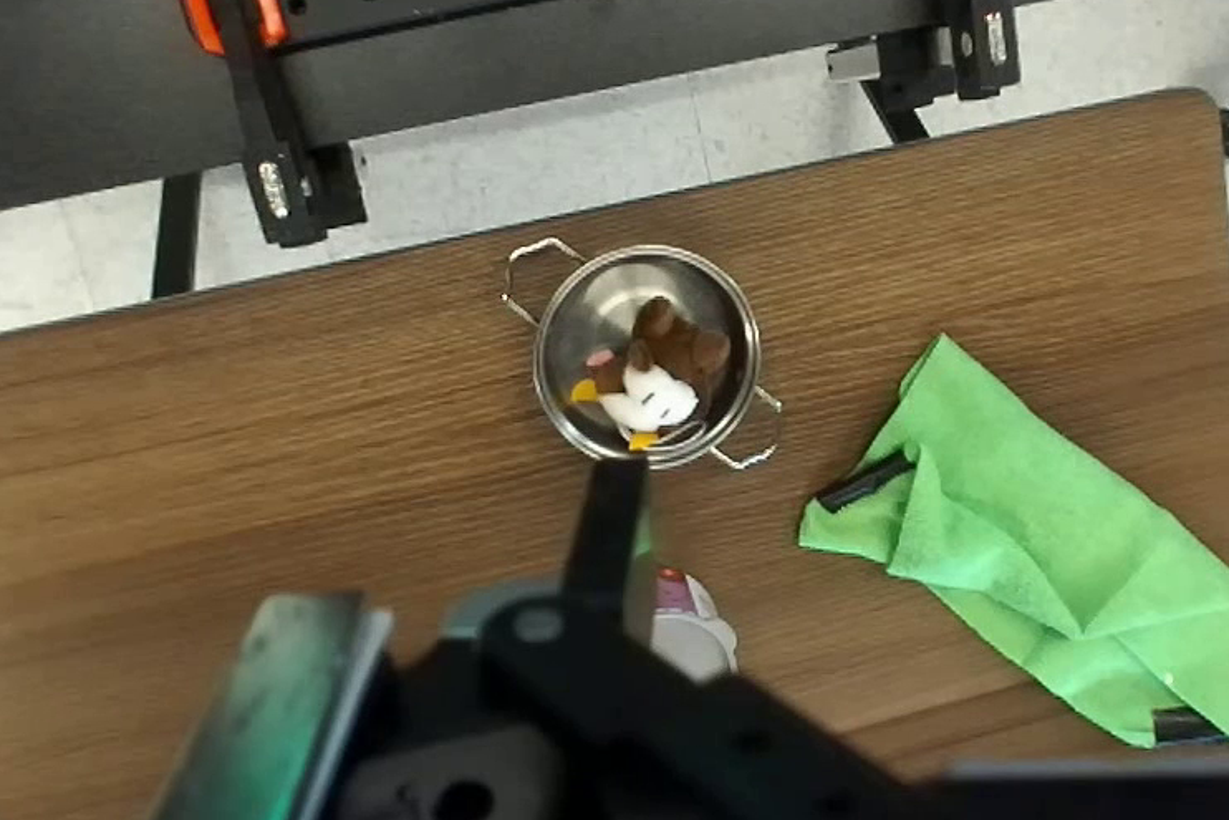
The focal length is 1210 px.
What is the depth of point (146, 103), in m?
0.463
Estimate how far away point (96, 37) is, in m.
0.455
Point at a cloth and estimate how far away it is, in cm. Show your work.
Pixel: (1054, 535)
Endpoints: (1003, 656), (1132, 486)
Size in the image = sqrt((1132 - 1003)**2 + (656 - 486)**2) = 213 px
True size ~ 10.9 cm
Distance = focal length * true size / size in the image = 1210 * 10.9 / 213 = 61.9 cm
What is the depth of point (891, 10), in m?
0.496
